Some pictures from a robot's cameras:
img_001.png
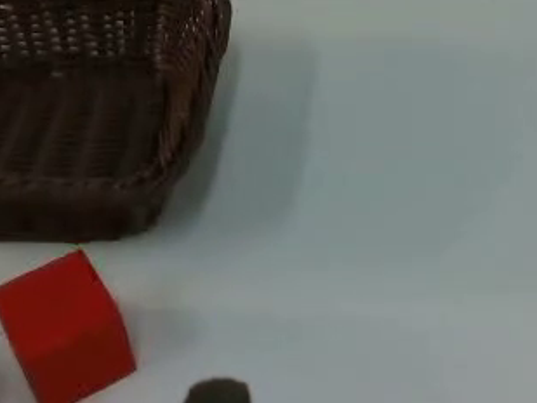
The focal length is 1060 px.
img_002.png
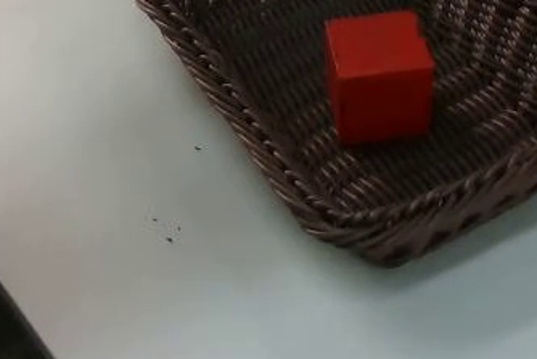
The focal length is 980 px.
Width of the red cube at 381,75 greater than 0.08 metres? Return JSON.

{"result": false}

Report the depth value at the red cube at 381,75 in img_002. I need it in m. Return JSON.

{"result_m": 0.498}

